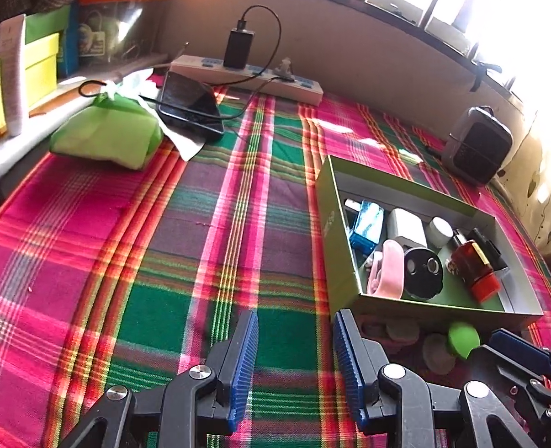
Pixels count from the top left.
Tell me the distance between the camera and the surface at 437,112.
21.3 inches

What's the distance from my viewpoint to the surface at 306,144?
12.6 inches

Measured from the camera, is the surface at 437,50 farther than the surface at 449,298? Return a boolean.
True

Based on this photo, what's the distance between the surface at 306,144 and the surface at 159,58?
16.3 inches

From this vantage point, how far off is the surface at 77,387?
3.8 inches

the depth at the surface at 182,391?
2.6 inches

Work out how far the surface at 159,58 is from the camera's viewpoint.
18.9 inches

